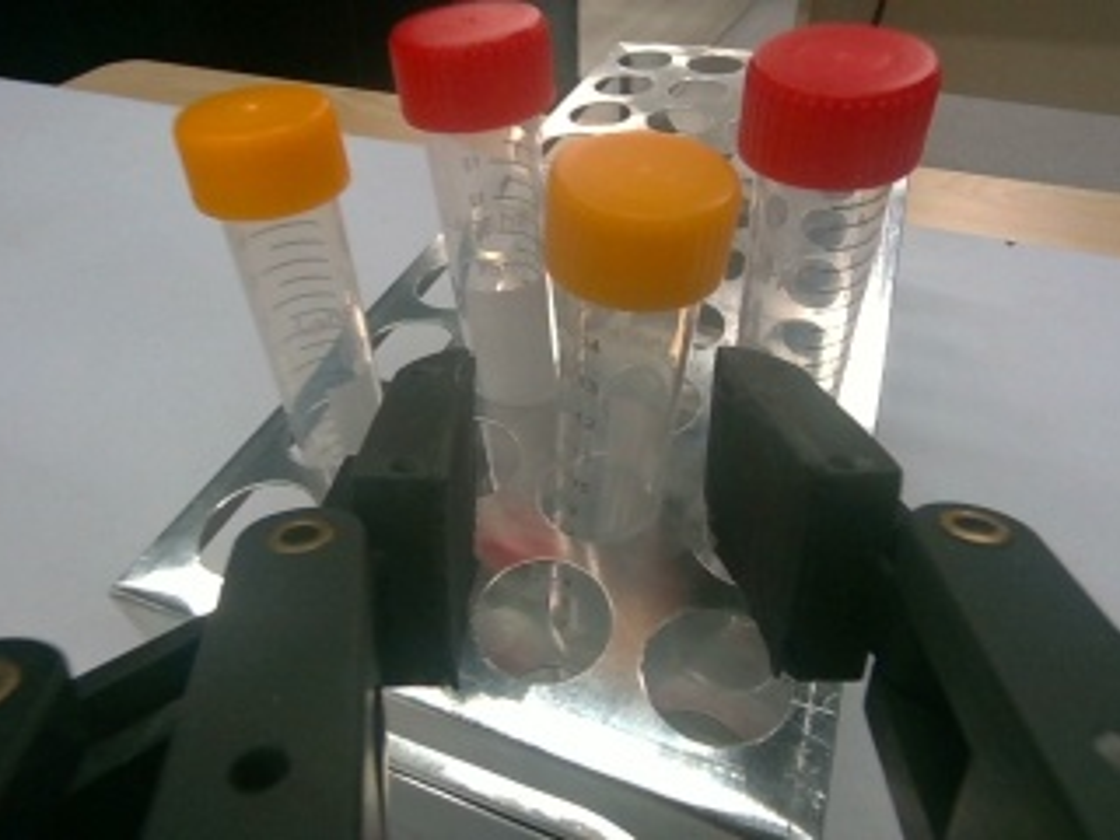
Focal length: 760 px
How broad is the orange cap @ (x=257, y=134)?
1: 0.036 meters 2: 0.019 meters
2
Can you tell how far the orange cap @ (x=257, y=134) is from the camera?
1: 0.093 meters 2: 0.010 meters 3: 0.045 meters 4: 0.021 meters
1
